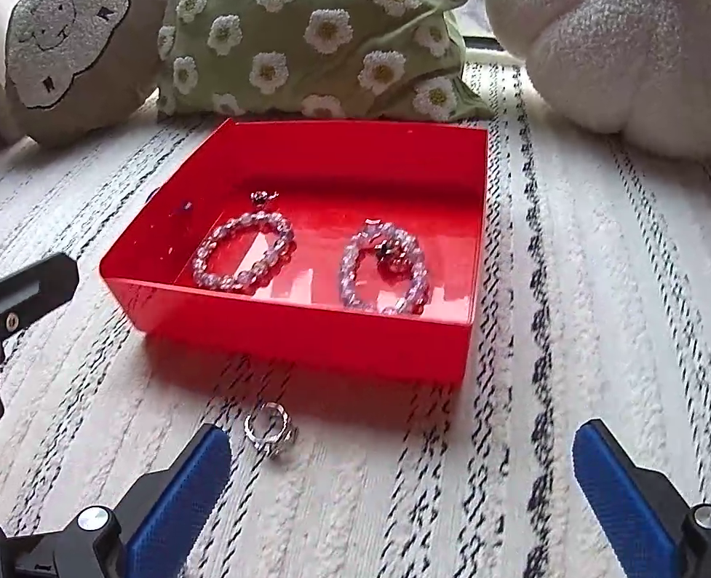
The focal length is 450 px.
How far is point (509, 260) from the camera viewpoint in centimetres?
27.6

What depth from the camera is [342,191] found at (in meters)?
0.342

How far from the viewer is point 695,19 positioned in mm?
245

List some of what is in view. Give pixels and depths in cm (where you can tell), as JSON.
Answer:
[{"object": "striped white cover", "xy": [657, 325], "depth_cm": 22.5}, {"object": "red tray", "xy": [293, 332], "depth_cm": 20.9}, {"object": "silver ring", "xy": [269, 430]}]

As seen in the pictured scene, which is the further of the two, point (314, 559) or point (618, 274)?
point (618, 274)

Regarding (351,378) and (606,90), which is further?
(606,90)

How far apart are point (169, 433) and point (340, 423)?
94mm

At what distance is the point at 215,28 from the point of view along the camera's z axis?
16.06 inches

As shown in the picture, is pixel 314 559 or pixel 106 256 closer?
pixel 314 559

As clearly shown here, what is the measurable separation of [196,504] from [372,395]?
0.452 feet

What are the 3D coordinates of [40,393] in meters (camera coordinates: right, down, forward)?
(-0.214, 0.068, 0.241)

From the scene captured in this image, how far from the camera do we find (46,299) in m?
0.130

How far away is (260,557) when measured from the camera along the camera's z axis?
16.8 centimetres

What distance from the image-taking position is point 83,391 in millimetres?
241

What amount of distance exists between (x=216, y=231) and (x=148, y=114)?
1.196ft

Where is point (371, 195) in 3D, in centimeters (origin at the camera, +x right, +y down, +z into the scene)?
(1.2, -7.1, 33.4)

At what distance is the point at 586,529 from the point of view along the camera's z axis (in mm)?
156

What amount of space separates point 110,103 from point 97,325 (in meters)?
0.383
